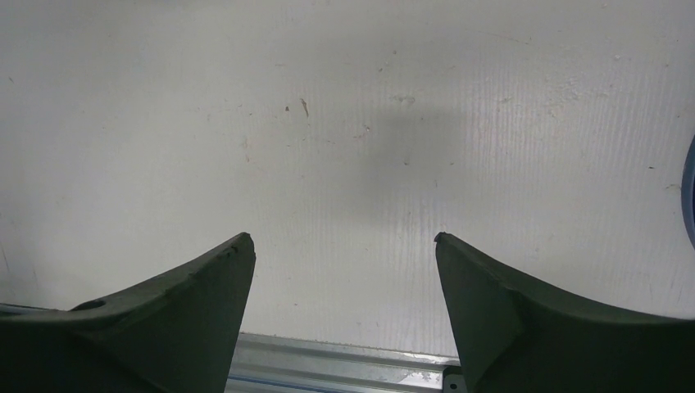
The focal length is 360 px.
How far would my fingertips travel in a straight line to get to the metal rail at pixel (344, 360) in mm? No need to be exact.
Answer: 260 millimetres
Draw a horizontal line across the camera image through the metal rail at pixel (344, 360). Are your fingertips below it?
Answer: no
